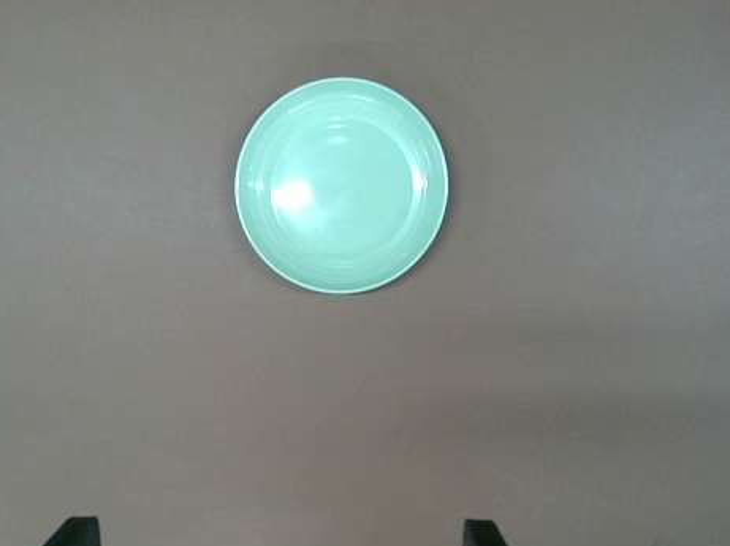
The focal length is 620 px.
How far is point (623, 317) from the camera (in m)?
0.598
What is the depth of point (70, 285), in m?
0.628
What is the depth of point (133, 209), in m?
0.615
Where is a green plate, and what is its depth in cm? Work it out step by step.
Pixel: (341, 182)
Opposite edges: (342, 78), (342, 291)
Span in the image = 291 - 78 = 213 px
Actual span ≈ 19.8 cm
Distance from the camera = focal length * actual span / span in the image = 620 * 19.8 / 213 = 57.6 cm
